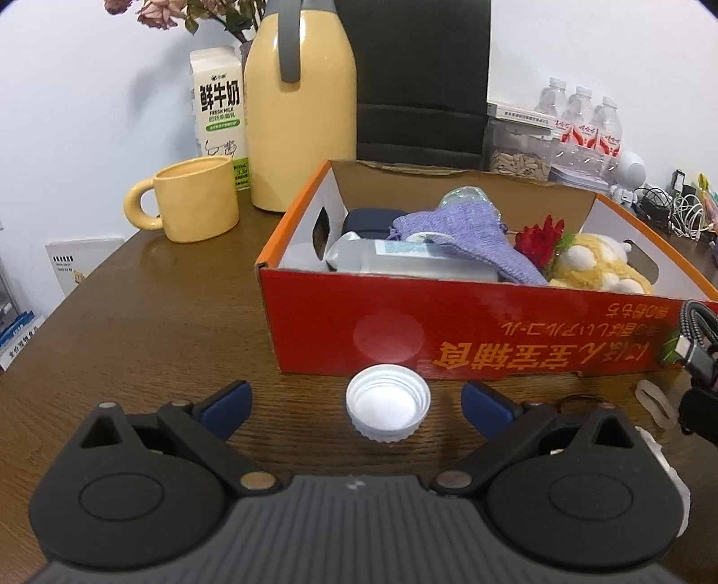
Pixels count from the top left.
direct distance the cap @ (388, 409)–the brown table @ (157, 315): 19.4 cm.
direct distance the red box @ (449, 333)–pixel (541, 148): 42.8 cm.
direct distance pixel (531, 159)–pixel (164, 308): 51.7 cm.
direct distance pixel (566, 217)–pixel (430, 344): 30.4 cm.
